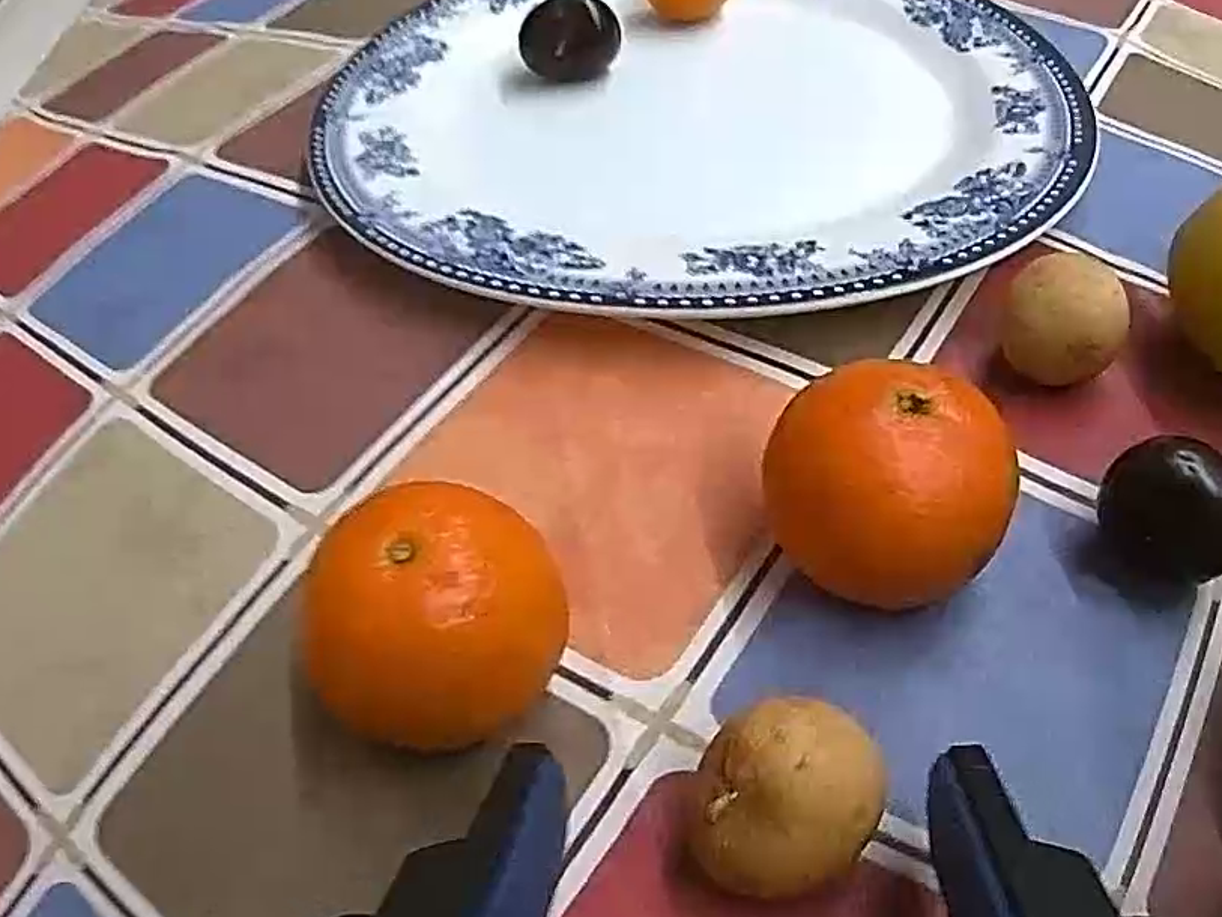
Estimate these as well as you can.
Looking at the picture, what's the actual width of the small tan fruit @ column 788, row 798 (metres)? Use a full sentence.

The breadth of the small tan fruit @ column 788, row 798 is about 0.024 m.

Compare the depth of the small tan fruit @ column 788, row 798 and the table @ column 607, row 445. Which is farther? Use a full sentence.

Between the small tan fruit @ column 788, row 798 and the table @ column 607, row 445, the more distant from the lens is the table.

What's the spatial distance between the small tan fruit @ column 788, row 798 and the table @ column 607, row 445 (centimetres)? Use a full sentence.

Measured in 3D, the distance from the small tan fruit @ column 788, row 798 to the table @ column 607, row 445 is 8.3 cm.

